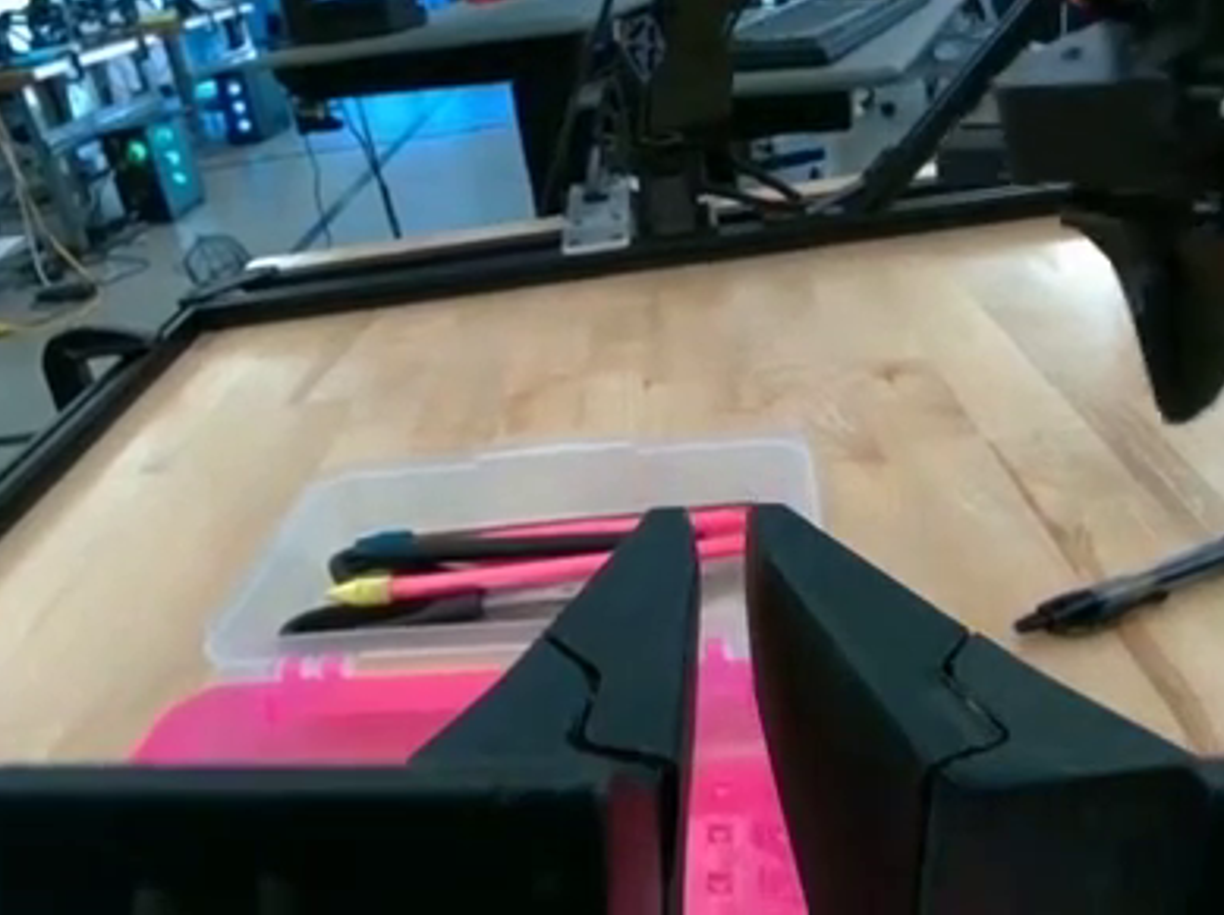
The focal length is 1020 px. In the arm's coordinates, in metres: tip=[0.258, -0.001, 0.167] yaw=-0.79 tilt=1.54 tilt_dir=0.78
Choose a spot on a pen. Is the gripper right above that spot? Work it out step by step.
Pen: pixel (1181, 564)
Where the gripper would land: below the image
Error right in the image ≈ 0.167 m
Error up in the image ≈ 0.210 m
Image right, in the arm's axes = (cos(yaw), sin(yaw)) = (cos(-0.79), sin(-0.79)) = (0.704, -0.710)
Image up, in the arm's axes = (-sin(yaw), cos(yaw)) = (0.710, 0.704)
Move = error right · image right + error up · image up = 0.167 · (0.704, -0.710) + 0.210 · (0.710, 0.704) = (0.267, 0.029) m
Goal = tip + move = (0.258, -0.001) + (0.267, 0.029) = (0.525, 0.028) m
Length of the move = √(0.267² + 0.029²) = 0.269 m
Lined up (within 0.02 m)? 0.269 ≥ 0.02, so no
